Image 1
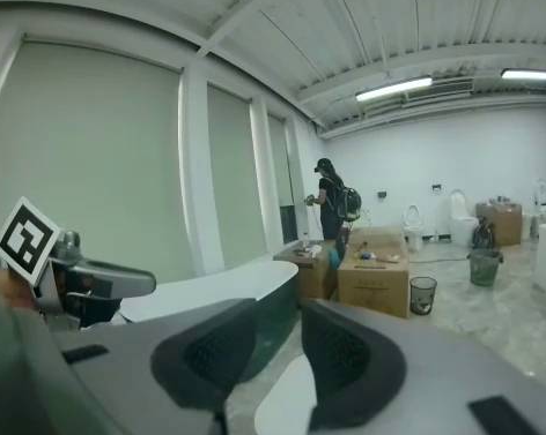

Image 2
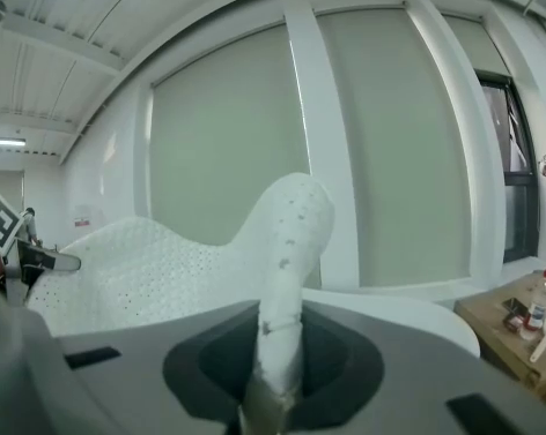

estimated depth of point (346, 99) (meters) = 0.92
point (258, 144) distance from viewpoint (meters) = 1.15
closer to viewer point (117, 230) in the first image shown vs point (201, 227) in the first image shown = point (117, 230) in the first image shown
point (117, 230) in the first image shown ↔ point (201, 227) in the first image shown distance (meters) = 0.64
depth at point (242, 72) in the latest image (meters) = 1.14
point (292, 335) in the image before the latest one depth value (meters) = 1.26
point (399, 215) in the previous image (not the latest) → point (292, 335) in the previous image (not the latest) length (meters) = 3.28
